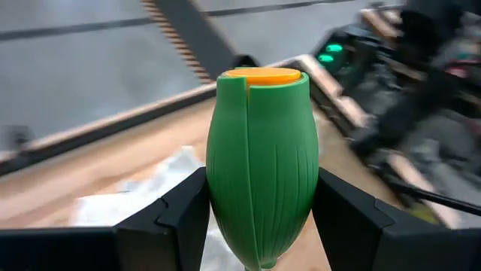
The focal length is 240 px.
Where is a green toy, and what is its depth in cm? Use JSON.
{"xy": [263, 149], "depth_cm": 8.0}
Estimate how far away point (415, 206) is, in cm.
70.6
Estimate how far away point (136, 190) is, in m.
0.467
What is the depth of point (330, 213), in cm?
8.6
